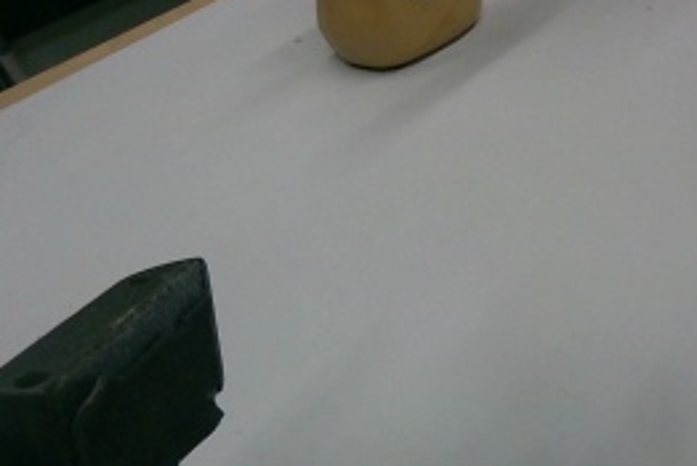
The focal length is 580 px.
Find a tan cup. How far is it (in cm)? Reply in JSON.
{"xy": [387, 27], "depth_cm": 26.4}
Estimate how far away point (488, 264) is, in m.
0.18
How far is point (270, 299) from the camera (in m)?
0.19
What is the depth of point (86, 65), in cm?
38.7
